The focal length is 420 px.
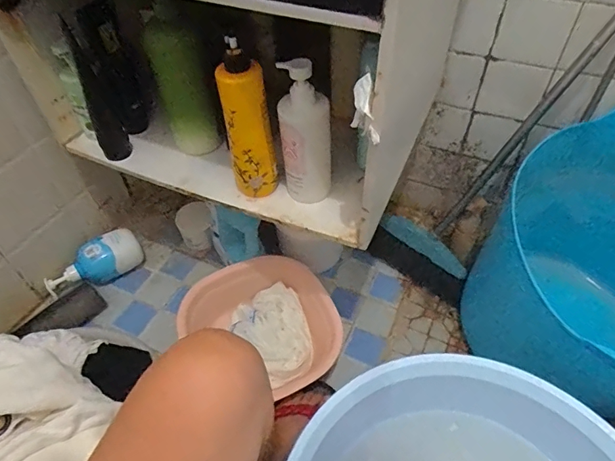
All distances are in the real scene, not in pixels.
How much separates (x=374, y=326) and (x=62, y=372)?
1.887 ft

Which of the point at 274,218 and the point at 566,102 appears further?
the point at 566,102

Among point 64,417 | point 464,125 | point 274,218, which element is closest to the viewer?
point 64,417

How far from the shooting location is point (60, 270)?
0.887m

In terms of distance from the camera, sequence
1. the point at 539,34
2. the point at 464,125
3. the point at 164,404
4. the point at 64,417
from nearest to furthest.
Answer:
the point at 164,404
the point at 64,417
the point at 539,34
the point at 464,125

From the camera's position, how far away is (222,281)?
2.778 feet

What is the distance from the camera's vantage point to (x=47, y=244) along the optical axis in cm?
86.7

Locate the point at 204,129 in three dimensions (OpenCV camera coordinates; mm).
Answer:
(-192, -189, 783)

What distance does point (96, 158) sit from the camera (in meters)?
0.697

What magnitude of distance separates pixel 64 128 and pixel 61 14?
223mm

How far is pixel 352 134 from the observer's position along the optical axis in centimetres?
59.4

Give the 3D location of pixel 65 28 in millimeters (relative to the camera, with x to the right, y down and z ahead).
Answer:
(-364, -304, 627)

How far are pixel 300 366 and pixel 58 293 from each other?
0.529 m

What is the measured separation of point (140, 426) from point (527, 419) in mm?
452

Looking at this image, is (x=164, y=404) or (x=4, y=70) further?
(x=4, y=70)

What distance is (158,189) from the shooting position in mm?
1055

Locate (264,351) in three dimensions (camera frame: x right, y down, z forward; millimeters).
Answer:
(-82, 229, 804)

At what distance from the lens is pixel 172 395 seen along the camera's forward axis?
1.146 ft

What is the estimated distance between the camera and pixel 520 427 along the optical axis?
0.527m

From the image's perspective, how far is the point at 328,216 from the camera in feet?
2.039

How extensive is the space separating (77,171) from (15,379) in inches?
19.67

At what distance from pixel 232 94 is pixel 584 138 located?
627 millimetres

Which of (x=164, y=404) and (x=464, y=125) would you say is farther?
(x=464, y=125)
